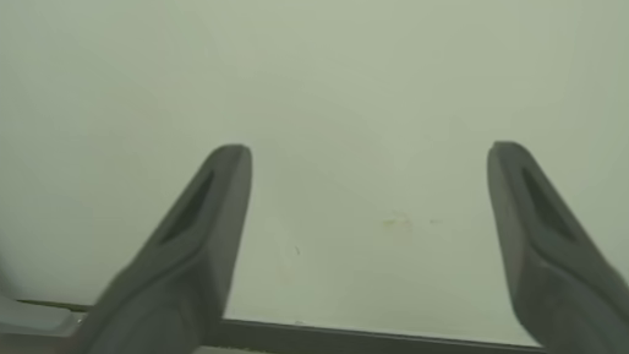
Measured from the camera, the spot at <125, 70> is 26.9 inches away.
When the spot at <242, 312> and the spot at <196, 207> are compared by distance to the camera, the closer is the spot at <196, 207>.
The distance between the lens and the spot at <436, 222> is 24.4 inches.
The depth at the spot at <220, 52> is 24.5 inches.
The spot at <436, 222> and the spot at <242, 312> are 12.5 inches apart.
